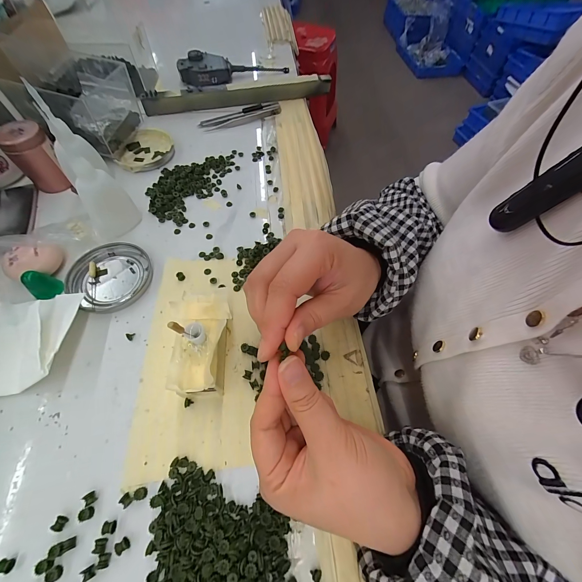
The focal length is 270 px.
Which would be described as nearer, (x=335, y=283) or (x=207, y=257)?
(x=335, y=283)

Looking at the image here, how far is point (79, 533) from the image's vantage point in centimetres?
18.4

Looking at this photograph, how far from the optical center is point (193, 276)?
285 mm

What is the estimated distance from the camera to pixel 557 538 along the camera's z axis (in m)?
0.145

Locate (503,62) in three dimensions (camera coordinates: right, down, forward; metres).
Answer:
(1.318, -1.417, 1.689)

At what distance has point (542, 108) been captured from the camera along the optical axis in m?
0.187

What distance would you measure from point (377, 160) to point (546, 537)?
2011 millimetres

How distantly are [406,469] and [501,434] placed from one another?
0.060m

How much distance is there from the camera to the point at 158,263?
0.288 meters

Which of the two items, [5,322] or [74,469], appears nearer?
[74,469]

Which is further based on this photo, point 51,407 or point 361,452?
point 51,407

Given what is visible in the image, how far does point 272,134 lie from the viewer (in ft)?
1.340

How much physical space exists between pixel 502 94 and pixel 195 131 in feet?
6.689

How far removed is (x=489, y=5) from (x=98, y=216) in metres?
2.803

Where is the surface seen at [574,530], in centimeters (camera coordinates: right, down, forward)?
(14.3, 12.1, 13.8)

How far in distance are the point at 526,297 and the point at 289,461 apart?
0.177m

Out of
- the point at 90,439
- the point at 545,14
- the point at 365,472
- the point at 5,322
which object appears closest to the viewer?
the point at 365,472

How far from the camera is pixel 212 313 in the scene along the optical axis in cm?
22.9

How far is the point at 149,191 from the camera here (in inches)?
13.48

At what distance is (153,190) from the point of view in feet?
1.104

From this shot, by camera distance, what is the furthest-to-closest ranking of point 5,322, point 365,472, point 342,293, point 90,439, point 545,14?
point 545,14 > point 5,322 > point 90,439 > point 342,293 > point 365,472

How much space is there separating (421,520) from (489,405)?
8.2 centimetres

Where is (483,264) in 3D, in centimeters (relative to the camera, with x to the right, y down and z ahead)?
(14.3, -2.0, 20.1)
